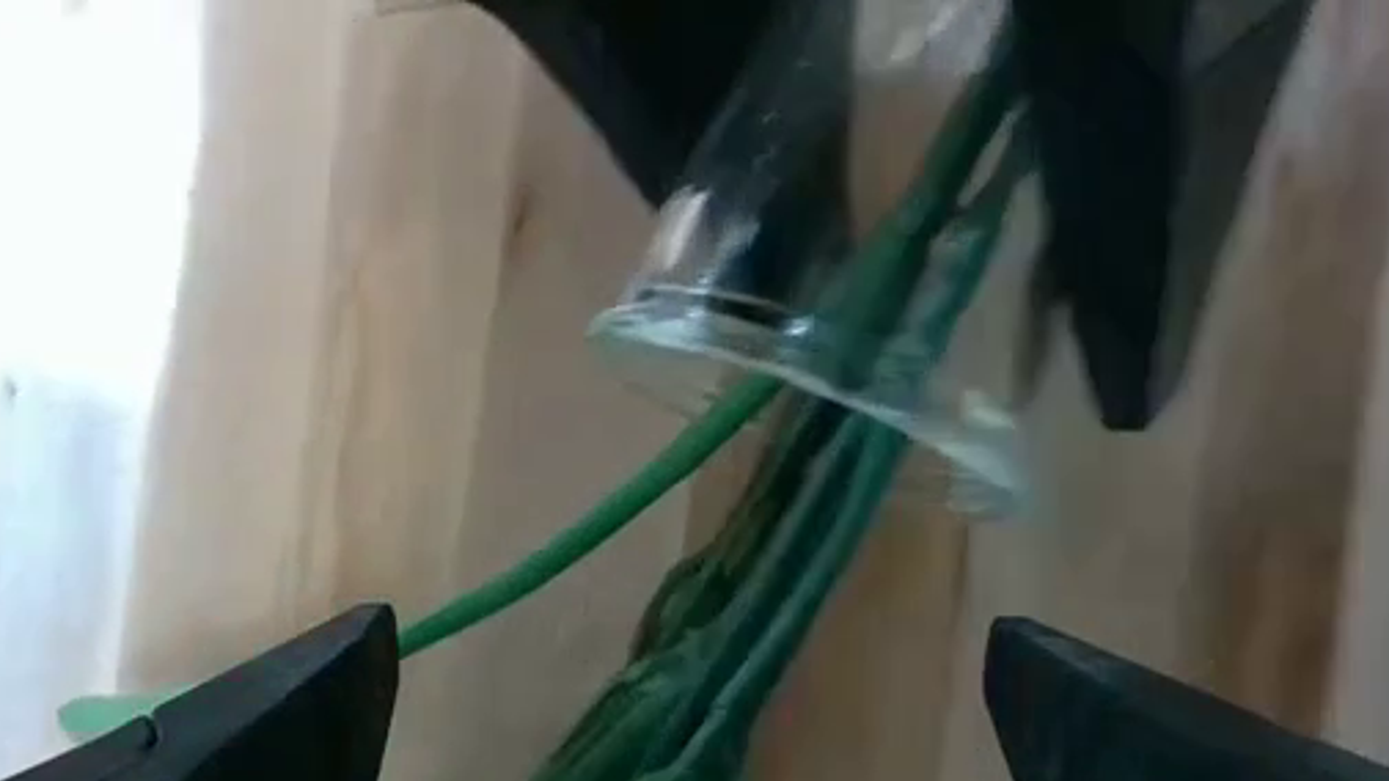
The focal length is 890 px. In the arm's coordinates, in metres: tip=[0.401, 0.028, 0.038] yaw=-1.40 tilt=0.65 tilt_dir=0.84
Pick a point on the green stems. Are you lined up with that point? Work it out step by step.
Green stems: at (796, 595)
Going straight down, the gripper lands at: (704, 658)
Offset right in the picture ≈ 0.014 m
Offset up in the picture ≈ 0.008 m
Picture right, in the arm's axes = (cos(yaw), sin(yaw)) = (cos(-1.40), sin(-1.40)) = (0.170, -0.985)
Picture up, in the arm's axes = (-sin(yaw), cos(yaw)) = (0.985, 0.170)
Move = offset right × picture right + offset up × picture up = 0.014 × (0.170, -0.985) + 0.008 × (0.985, 0.170) = (0.010, -0.012) m
Target = tip + move = (0.401, 0.028) + (0.010, -0.012) = (0.411, 0.016) m
Length of the move = √(0.010² + (-0.012)²) = 0.016 m
Lined up (within 0.02 m)? 0.016 < 0.02, so yes
